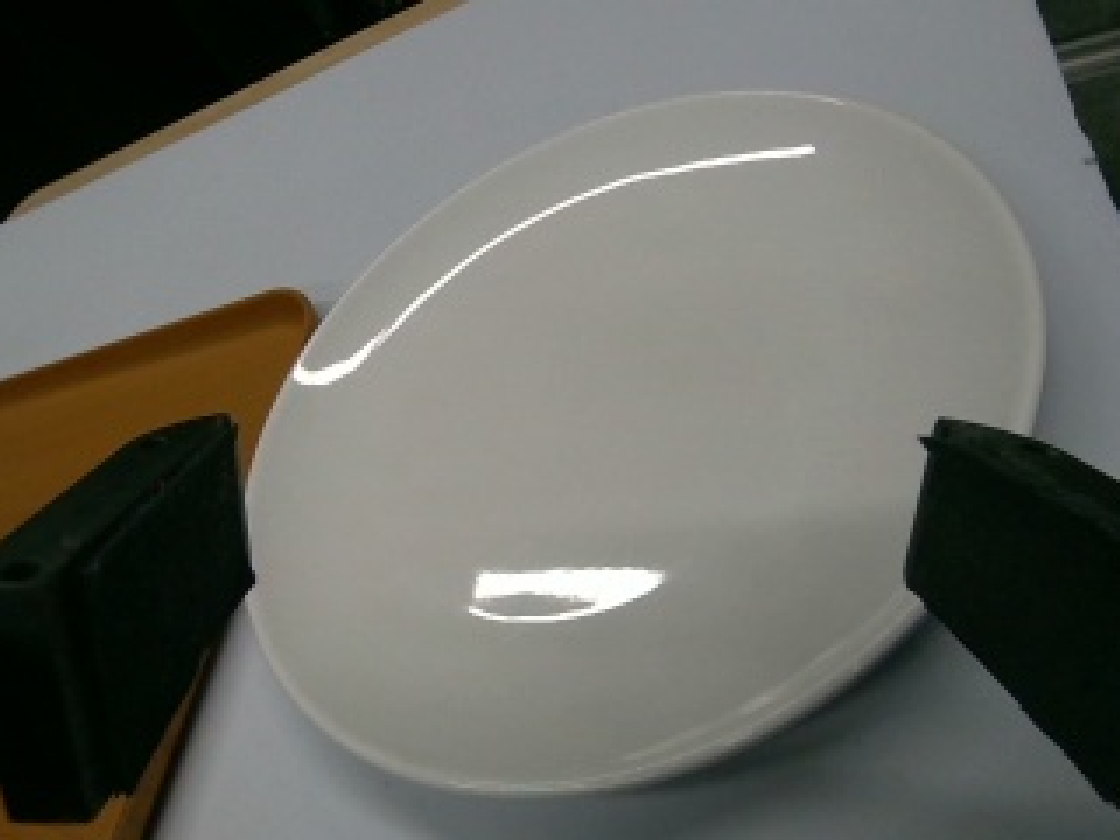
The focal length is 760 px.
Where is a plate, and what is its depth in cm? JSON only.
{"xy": [621, 386], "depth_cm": 19.7}
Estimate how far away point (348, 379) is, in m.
0.24
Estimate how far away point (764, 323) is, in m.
0.18
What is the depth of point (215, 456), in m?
0.08
